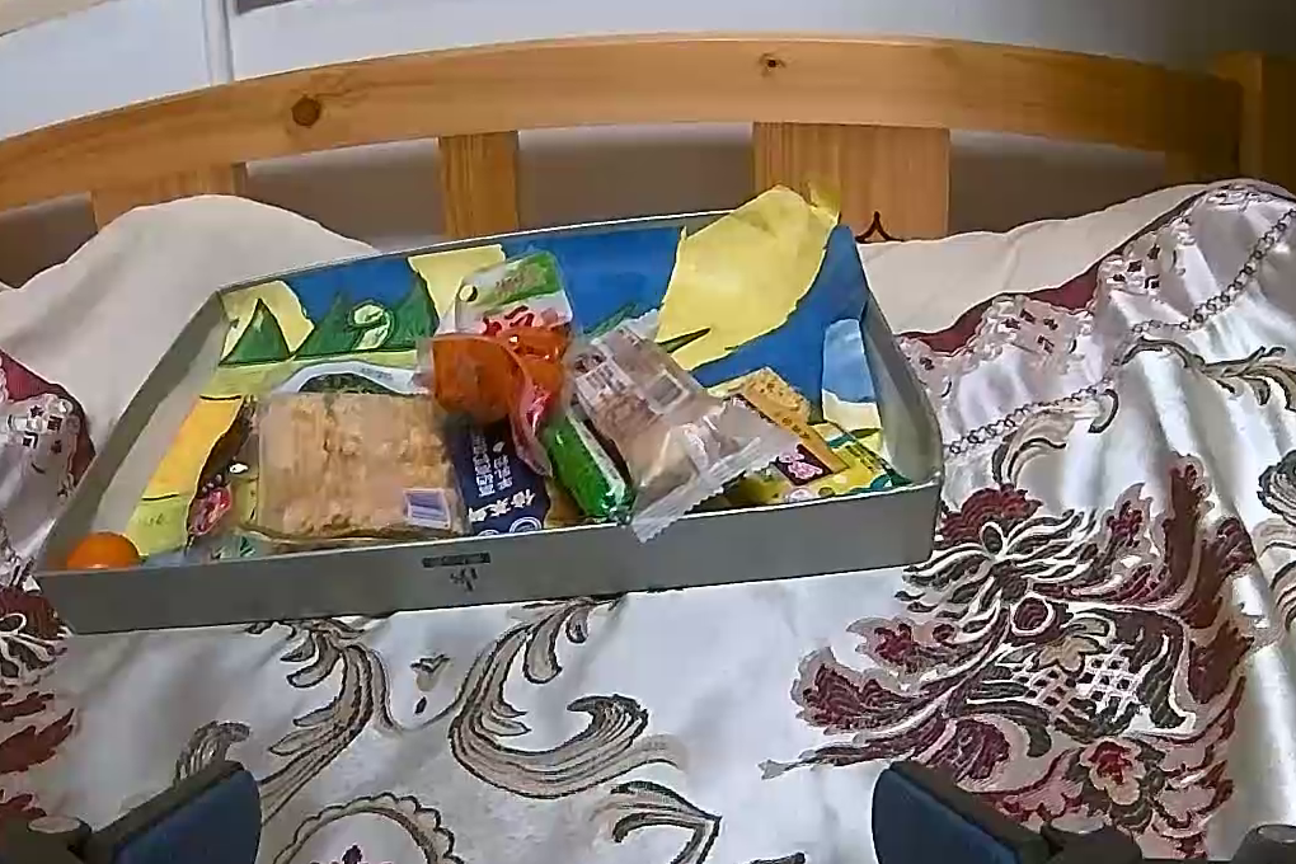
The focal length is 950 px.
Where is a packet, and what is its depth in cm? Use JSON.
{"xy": [347, 464], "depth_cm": 35.7}
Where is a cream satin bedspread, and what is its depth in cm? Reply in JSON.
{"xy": [1215, 590], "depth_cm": 21.6}
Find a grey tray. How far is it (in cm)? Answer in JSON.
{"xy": [876, 527], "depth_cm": 30.7}
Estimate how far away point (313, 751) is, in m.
0.279
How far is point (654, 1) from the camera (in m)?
0.542
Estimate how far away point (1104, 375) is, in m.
0.353
